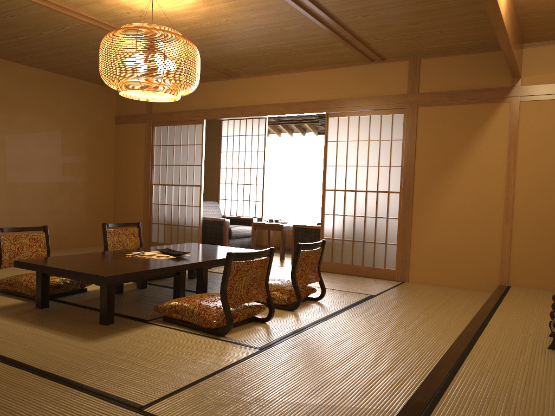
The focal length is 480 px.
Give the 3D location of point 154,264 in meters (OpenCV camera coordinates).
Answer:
(-0.93, 0.35, 3.61)

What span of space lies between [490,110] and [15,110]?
579 centimetres

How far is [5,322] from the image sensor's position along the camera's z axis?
320 centimetres

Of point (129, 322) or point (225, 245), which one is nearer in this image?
point (129, 322)

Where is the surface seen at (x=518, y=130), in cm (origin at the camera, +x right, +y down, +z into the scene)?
(239, -86, 477)

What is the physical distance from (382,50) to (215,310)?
3445mm

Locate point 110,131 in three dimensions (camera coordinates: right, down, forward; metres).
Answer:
(-2.66, -1.37, 7.63)

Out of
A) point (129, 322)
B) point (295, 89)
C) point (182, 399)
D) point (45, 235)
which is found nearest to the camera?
point (182, 399)

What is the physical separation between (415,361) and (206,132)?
22.8ft

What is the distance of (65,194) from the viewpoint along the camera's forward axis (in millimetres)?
7008

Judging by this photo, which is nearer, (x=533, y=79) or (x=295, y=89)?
(x=533, y=79)

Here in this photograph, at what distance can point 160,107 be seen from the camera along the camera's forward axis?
7.20 metres

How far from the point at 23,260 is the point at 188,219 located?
6360 millimetres

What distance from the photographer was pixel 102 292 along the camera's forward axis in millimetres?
3217

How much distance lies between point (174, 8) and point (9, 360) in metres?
3.10

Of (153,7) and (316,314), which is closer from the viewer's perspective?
(316,314)

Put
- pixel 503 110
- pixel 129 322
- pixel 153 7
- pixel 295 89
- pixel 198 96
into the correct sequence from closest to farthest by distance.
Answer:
pixel 129 322, pixel 153 7, pixel 503 110, pixel 295 89, pixel 198 96

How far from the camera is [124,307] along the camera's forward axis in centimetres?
372

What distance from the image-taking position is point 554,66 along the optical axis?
460 cm

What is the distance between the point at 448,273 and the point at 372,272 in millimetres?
851

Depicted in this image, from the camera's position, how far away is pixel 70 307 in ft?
12.0

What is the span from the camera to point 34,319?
10.7 ft

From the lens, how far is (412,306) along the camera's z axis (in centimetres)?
414
